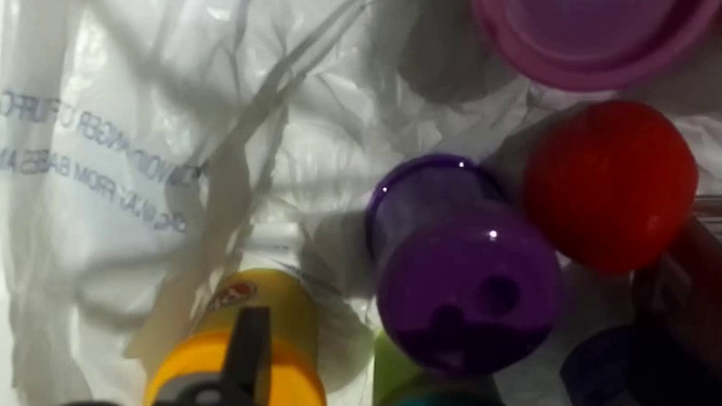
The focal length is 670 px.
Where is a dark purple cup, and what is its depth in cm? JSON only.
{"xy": [465, 261], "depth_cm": 15.4}
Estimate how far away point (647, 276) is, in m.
0.20
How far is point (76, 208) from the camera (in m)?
0.16
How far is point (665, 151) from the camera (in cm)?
16.6
